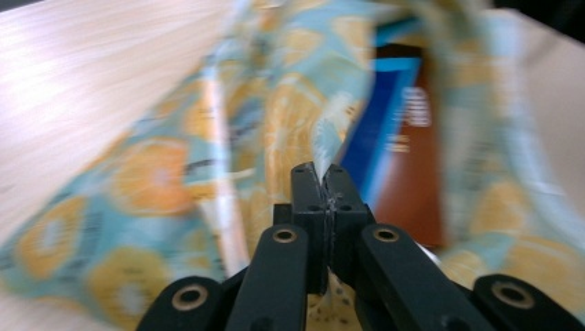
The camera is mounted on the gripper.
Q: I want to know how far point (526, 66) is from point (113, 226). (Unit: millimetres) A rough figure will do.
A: 466
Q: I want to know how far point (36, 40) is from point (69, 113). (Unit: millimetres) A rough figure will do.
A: 106
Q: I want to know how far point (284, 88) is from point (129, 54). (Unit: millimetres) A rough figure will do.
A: 219
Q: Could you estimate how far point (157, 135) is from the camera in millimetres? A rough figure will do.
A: 219
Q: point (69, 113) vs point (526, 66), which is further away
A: point (526, 66)
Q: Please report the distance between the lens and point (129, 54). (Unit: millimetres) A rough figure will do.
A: 286
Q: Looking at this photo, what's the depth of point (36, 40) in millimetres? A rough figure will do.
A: 281
